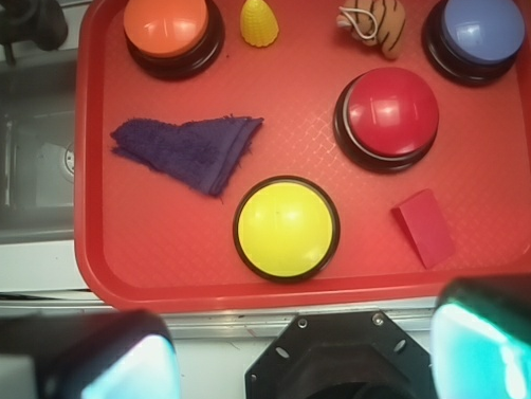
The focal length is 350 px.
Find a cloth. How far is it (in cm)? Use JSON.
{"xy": [187, 149], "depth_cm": 31.4}
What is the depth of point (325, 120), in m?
0.324
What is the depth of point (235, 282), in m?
0.309
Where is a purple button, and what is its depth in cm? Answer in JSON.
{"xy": [479, 26], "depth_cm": 30.0}
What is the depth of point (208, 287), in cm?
30.6
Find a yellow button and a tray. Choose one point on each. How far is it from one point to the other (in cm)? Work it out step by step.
Yellow button: at (286, 228), depth ≈ 27.3 cm
Tray: at (497, 236), depth ≈ 31.8 cm
Gap in the image plane ≈ 19.3 cm
Depth gap = 31.8 - 27.3 = 4.5 cm
Total distance = √(gap in the image plane² + depth gap²) = √(19.3² + 4.5²) = 19.8 cm
